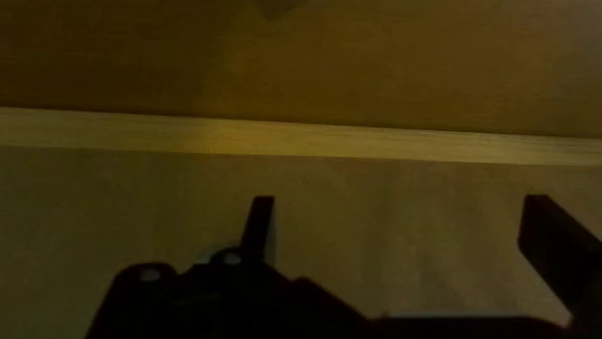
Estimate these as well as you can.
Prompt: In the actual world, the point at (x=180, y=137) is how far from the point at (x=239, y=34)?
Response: Roughly 7.6 centimetres in a straight line.

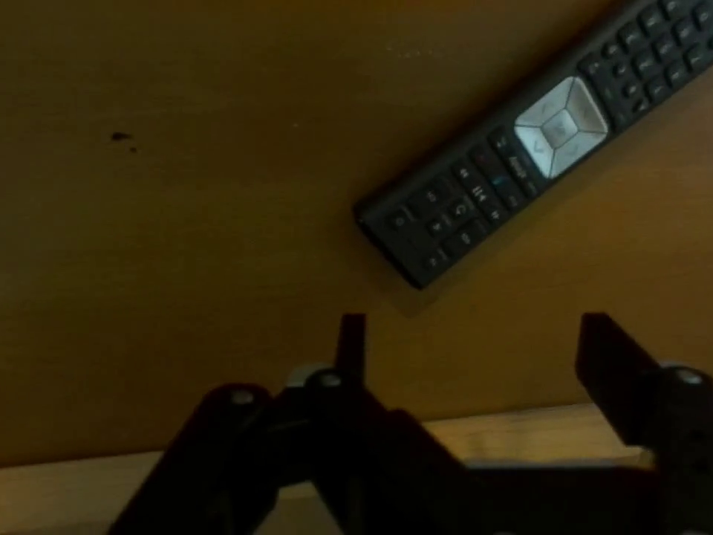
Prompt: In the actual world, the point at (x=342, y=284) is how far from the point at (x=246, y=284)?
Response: Roughly 4.8 centimetres in a straight line.

